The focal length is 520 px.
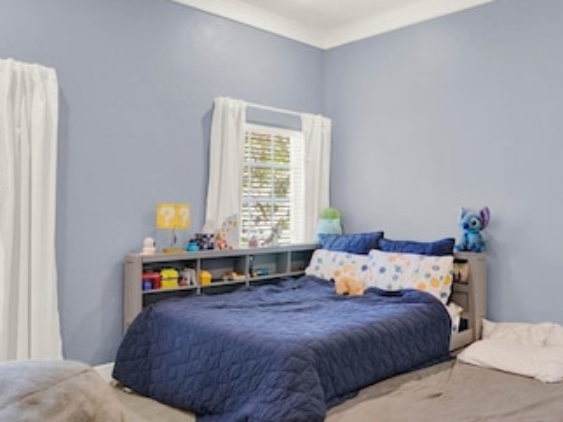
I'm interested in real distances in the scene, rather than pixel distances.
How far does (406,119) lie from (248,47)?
1.51 m

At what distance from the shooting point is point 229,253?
13.3 feet

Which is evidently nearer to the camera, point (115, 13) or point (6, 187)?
point (6, 187)

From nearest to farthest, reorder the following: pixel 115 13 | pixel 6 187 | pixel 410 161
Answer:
pixel 6 187, pixel 115 13, pixel 410 161

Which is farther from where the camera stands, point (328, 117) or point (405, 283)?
point (328, 117)

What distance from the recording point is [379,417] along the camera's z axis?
2.50 m

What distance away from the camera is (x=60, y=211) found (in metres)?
3.38

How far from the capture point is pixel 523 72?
152 inches

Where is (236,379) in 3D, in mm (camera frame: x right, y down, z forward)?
(-236, 867, 2695)

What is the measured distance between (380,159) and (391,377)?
225 centimetres

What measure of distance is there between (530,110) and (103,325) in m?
3.41

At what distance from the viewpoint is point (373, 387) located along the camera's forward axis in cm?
286

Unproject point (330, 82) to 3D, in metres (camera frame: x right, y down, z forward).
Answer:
(0.48, -1.27, 5.17)

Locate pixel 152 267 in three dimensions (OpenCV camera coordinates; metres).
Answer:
(-0.96, 0.42, 3.85)

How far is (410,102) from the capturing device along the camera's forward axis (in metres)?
4.54

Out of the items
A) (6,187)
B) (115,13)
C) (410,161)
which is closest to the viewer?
(6,187)

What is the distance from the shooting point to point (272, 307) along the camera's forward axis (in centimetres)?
340

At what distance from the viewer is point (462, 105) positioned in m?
4.20

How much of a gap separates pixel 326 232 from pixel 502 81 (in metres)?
1.93

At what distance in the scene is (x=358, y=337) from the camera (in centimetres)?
285

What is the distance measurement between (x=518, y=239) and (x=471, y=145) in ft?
2.67

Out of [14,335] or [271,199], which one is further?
[271,199]

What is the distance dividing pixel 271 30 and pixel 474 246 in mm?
2546
